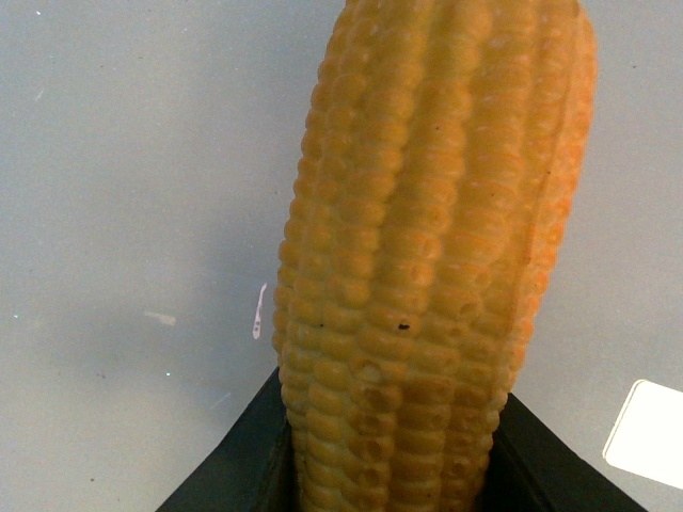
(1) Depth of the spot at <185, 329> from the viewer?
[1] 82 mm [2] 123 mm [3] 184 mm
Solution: [2] 123 mm
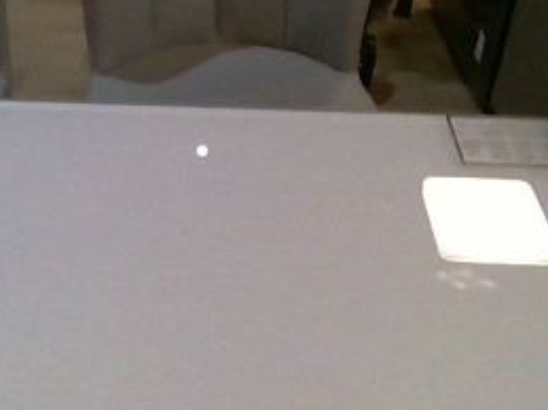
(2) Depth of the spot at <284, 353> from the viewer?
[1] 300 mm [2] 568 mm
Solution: [2] 568 mm
